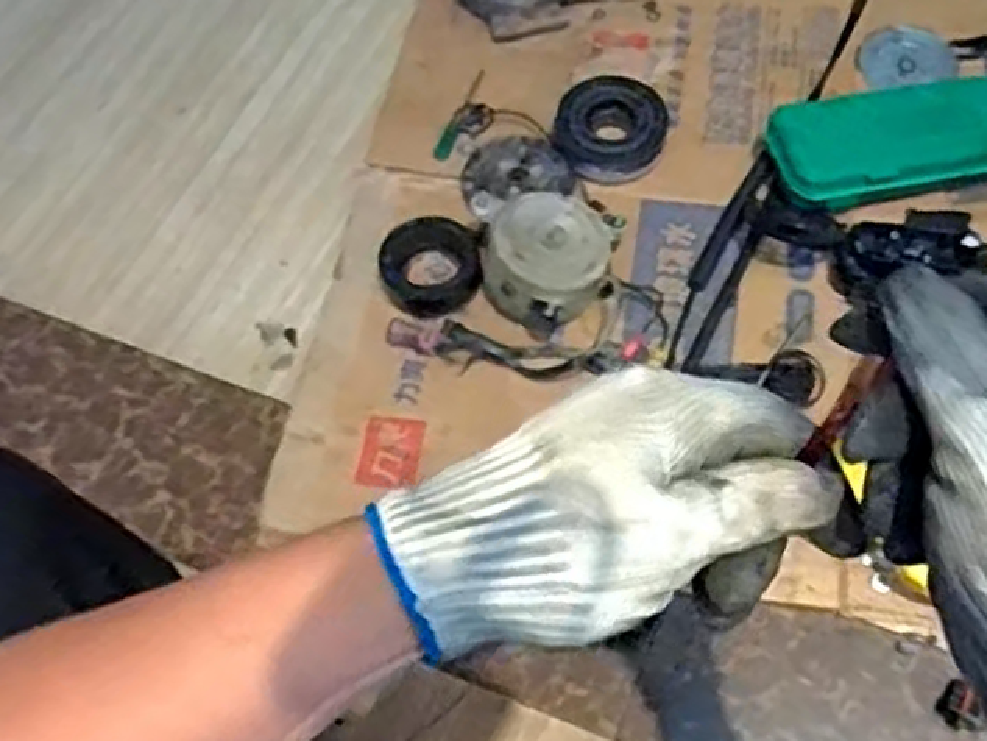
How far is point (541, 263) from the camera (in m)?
0.869
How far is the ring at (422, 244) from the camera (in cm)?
93.0
